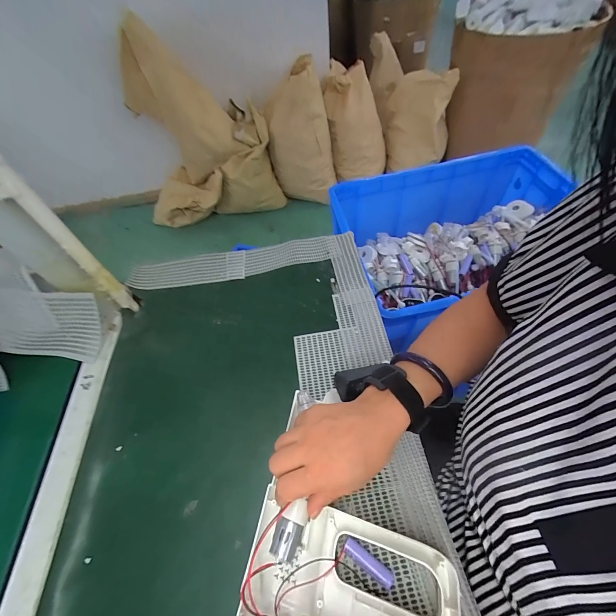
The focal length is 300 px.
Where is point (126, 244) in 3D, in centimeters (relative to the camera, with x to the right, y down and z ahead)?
(-113.3, -39.7, 185.3)

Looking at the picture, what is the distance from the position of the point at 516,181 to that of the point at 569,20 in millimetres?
976

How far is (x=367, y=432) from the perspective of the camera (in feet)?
0.878

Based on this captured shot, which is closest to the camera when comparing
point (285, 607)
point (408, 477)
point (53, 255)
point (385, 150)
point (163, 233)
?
point (285, 607)

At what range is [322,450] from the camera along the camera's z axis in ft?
0.879

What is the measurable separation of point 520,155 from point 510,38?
2.757 ft

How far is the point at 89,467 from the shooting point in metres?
0.358

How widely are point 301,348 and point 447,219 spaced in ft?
2.226

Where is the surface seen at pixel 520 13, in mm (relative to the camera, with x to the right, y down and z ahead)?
(813, -1129, 1140)

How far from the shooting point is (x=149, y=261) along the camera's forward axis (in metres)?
1.927

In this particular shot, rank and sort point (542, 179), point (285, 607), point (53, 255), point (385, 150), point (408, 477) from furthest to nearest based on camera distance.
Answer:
point (385, 150)
point (542, 179)
point (53, 255)
point (408, 477)
point (285, 607)

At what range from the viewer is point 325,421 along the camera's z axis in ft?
0.935

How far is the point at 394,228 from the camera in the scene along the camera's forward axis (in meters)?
0.857

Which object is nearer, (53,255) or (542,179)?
(53,255)

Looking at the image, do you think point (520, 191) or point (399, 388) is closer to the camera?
point (399, 388)

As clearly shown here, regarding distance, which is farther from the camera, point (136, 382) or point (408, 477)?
point (136, 382)

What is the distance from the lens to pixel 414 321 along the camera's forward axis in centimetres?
54.4

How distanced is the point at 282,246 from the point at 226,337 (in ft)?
0.644

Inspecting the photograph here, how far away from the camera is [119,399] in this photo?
0.407 metres

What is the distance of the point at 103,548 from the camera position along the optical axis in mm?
310

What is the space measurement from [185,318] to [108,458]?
0.210 metres

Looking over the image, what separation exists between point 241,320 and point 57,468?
283mm

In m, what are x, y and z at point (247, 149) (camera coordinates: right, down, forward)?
(-0.318, -0.828, 1.556)
